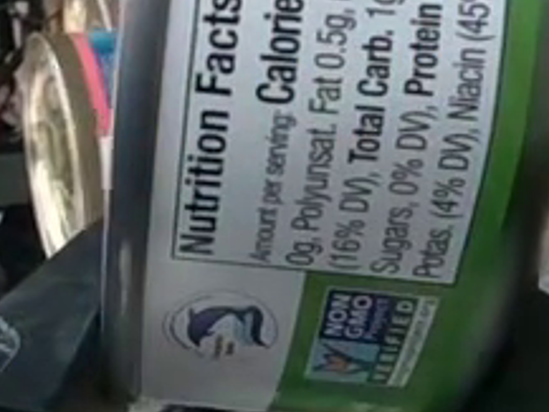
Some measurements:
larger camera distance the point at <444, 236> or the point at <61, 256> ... The point at <61, 256>.
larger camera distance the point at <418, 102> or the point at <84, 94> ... The point at <84, 94>.
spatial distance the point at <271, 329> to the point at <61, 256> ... 30 mm.
